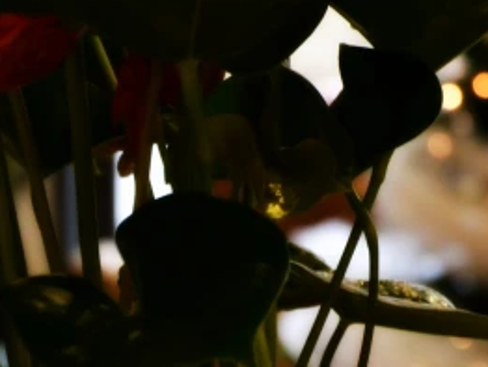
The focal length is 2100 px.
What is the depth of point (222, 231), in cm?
77.4
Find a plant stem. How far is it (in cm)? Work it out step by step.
Pixel: (84, 168)
Endpoints: (75, 51), (97, 287)
Size in pixels = sqrt((97 - 75)^2 + (287 - 51)^2) = 237 px
Actual size ≈ 9.7 cm
Depth = focal length * actual size / size in pixels = 2100 * 9.7 / 237 = 85.9 cm
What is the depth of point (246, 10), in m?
0.774
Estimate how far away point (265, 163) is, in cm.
85.6
